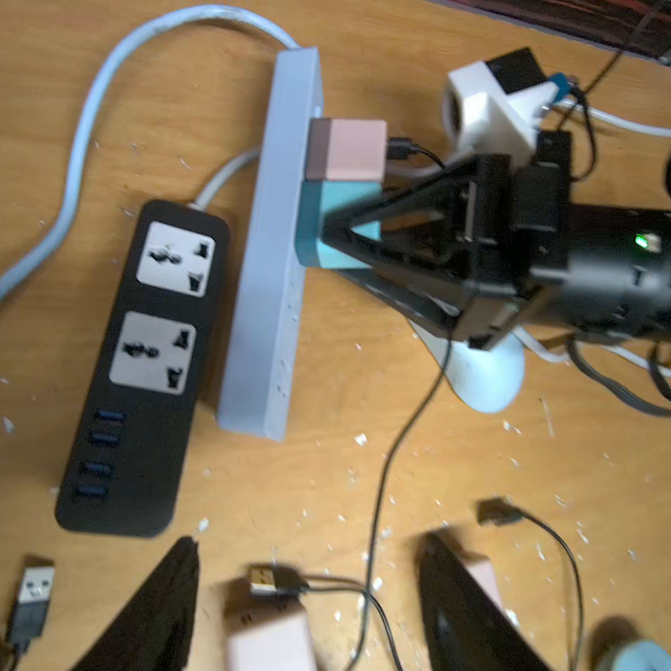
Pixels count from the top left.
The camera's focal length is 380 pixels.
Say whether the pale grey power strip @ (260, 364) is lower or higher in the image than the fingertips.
In the image, the pale grey power strip @ (260, 364) appears higher than the fingertips.

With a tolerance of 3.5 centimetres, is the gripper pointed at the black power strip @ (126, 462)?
Nope

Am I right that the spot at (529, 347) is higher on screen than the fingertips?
Yep.

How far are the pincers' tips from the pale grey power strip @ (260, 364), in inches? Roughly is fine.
The pale grey power strip @ (260, 364) is 4 inches away.

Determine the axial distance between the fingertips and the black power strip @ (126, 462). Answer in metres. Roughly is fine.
The black power strip @ (126, 462) is 0.07 metres ahead.

